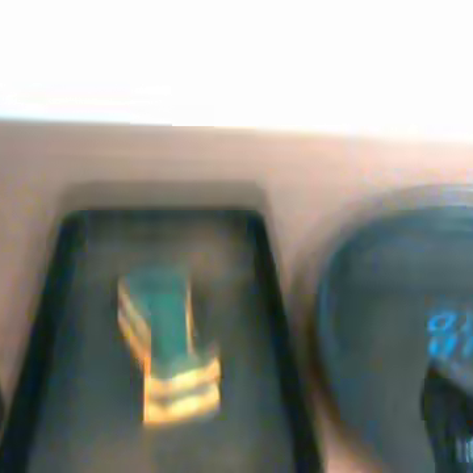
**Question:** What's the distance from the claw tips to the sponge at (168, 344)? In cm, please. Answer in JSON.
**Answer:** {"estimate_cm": 21.1}

